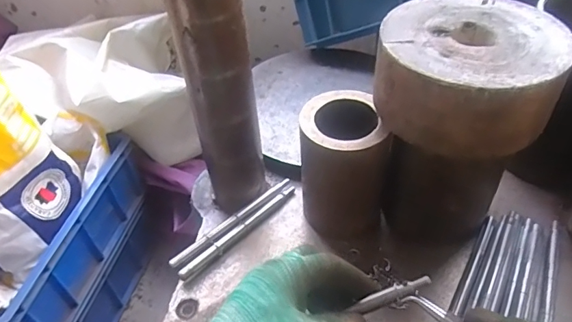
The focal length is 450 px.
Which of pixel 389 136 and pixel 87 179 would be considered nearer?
pixel 389 136

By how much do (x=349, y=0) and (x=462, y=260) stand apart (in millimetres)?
396

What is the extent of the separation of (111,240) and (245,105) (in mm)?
547

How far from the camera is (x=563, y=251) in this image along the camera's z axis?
46.5cm

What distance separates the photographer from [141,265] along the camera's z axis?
3.121ft

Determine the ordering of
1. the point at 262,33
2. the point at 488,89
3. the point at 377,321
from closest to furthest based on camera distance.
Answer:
the point at 488,89
the point at 377,321
the point at 262,33

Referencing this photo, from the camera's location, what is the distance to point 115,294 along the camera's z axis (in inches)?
34.71

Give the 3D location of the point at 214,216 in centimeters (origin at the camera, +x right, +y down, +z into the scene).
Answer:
(-8.3, 6.5, 52.4)

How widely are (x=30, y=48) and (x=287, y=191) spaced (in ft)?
2.078

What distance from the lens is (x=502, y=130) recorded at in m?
0.336

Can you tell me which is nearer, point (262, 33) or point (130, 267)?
point (130, 267)

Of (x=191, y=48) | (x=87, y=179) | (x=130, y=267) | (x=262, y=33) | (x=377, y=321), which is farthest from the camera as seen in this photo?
(x=262, y=33)

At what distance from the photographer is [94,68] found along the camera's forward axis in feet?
2.616

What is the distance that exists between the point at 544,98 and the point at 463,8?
11.2 cm

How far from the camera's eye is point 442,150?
36.3 cm

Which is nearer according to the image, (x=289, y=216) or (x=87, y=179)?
(x=289, y=216)

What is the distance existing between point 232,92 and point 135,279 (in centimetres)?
66.1

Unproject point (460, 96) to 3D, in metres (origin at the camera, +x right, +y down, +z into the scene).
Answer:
(0.124, -0.046, 0.320)

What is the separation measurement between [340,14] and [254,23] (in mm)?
405

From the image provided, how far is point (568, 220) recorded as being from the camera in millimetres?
493

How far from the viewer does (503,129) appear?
0.335m

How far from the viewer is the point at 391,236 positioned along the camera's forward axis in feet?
1.638

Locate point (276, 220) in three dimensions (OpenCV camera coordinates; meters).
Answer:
(-0.011, 0.067, 0.514)
